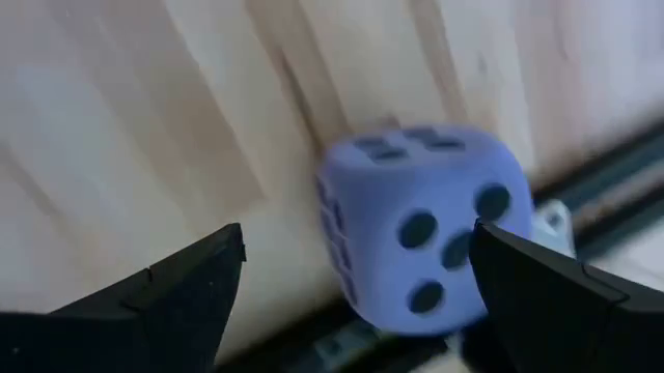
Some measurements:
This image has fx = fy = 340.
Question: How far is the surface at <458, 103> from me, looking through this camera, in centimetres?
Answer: approximately 21.0cm

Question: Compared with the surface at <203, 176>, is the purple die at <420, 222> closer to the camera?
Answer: yes

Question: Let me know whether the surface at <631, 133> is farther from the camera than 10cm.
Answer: yes

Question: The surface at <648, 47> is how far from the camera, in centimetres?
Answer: approximately 23.8cm

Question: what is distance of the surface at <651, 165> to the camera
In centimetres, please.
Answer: approximately 25.3cm

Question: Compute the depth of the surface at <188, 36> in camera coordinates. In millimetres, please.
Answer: approximately 161mm

